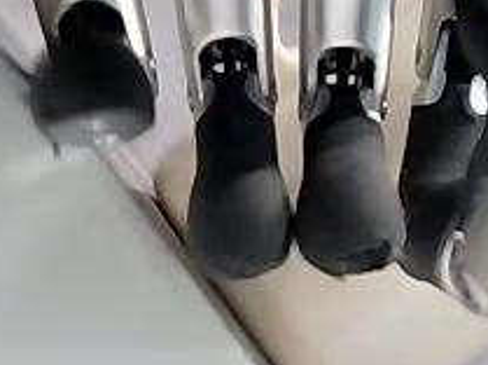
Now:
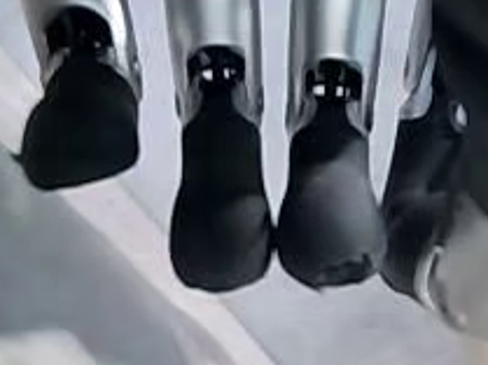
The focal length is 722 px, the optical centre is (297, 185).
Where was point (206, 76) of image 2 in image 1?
moved
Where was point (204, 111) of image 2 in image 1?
moved
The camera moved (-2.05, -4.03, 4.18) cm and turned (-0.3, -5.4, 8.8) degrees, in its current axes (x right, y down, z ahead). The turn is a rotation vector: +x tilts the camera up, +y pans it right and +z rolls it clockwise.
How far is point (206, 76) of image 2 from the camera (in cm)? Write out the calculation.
Same point in image 1: it moved, so can't triangulate
Depth ~ 13.7 cm
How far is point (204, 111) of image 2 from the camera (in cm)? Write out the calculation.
Same point in image 1: it moved, so can't triangulate
Depth ~ 13.5 cm
